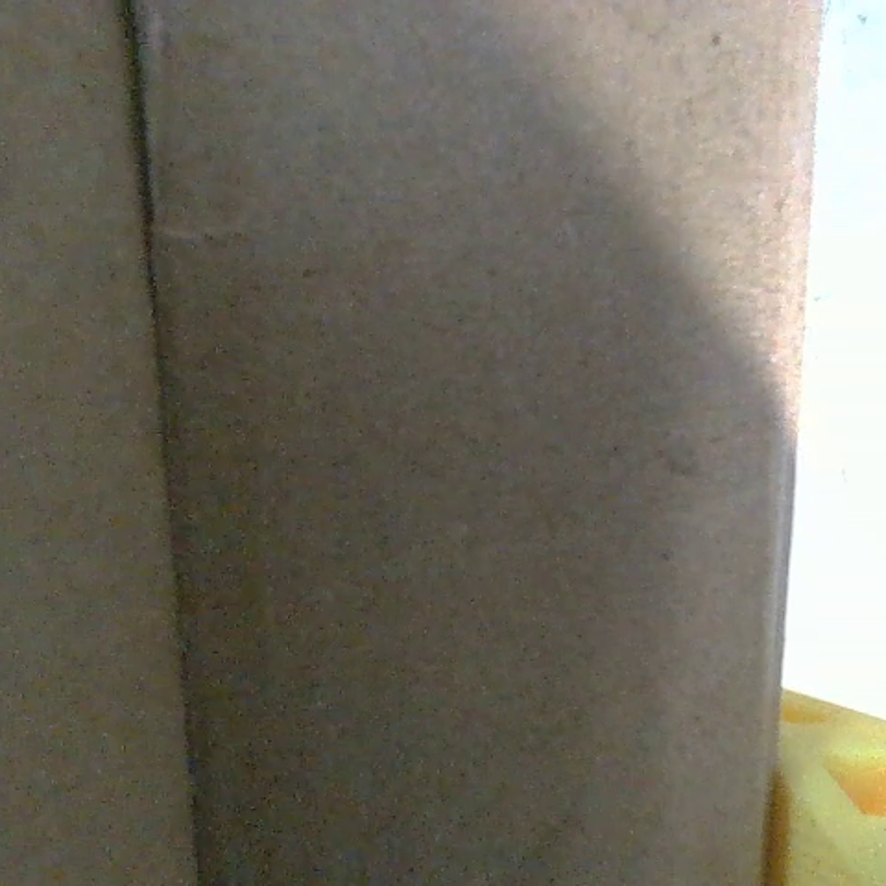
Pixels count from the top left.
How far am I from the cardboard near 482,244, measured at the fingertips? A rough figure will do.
0.07m
